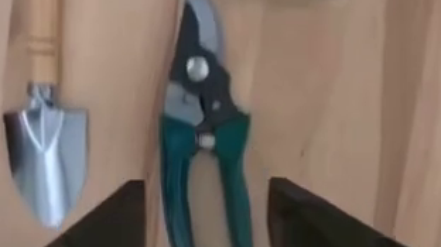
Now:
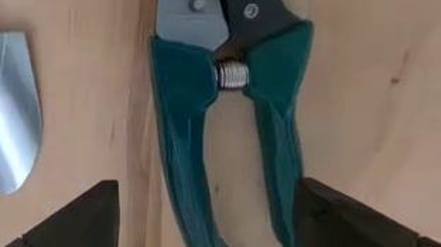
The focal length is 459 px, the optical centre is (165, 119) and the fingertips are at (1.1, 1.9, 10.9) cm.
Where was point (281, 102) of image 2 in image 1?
[234, 158]
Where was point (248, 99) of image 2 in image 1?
[215, 158]
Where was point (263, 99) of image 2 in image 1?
[224, 156]
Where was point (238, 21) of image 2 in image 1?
[209, 110]
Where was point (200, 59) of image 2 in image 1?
[188, 127]
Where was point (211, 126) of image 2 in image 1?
[192, 178]
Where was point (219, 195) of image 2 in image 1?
[196, 231]
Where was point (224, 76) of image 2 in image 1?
[201, 140]
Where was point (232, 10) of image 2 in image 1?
[206, 104]
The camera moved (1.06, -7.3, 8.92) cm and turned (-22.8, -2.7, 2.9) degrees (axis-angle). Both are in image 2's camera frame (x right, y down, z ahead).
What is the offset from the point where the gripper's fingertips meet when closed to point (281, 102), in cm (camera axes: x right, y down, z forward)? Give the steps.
Same point in image 1: (234, 158)
Lens distortion: small
With the camera's turn undone = (234, 158) rotated by (22.8, 2.7, -2.9) degrees = (258, -35)
Disparity in y = -35 - 102 = -137 px
Pixels from centre = -35 - 119 = -154 px
Depth = (focal length * move down - pixels from centre * move ahead) / disparity = (459 * (-7.3) - (-154) * 8.92) / (-137) = (-3350.7 - (-1373.68)) / (-137) = -1977.02 / (-137) = 14.4 cm
Right of the camera = (x - centre x) * depth / focal length = (281 - 165) * 14.4 / 459 = 3.6 cm
Down from the camera = (y - centre y) * depth / focal length = (102 - 119) * 14.4 / 459 = -0.5 cm
From the fingertips = (right, down, depth) - fingertips = (3.6, -0.5, 14.4) - (1.1, 1.9, 10.9) = (2.5, -2.4, 3.5) cm
Between the fingers? no
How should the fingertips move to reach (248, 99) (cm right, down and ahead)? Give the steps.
Same point in image 1: (215, 158)
Lens distortion: small
With the camera's turn undone = (215, 158) rotated by (22.8, 2.7, -2.9) degrees = (237, -33)
Disparity in y = -33 - 99 = -132 px
Pixels from centre = -33 - 119 = -152 px
Depth = (focal length * move down - pixels from centre * move ahead) / disparity = (459 * (-7.3) - (-152) * 8.92) / (-132) = (-3350.7 - (-1355.84)) / (-132) = -1994.86 / (-132) = 15.1 cm
Right of the camera = (x - centre x) * depth / focal length = (248 - 165) * 15.1 / 459 = 2.7 cm
Down from the camera = (y - centre y) * depth / focal length = (99 - 119) * 15.1 / 459 = -0.7 cm
From the fingertips = (right, down, depth) - fingertips = (2.7, -0.7, 15.1) - (1.1, 1.9, 10.9) = (1.6, -2.6, 4.2) cm
Between the fingers? no
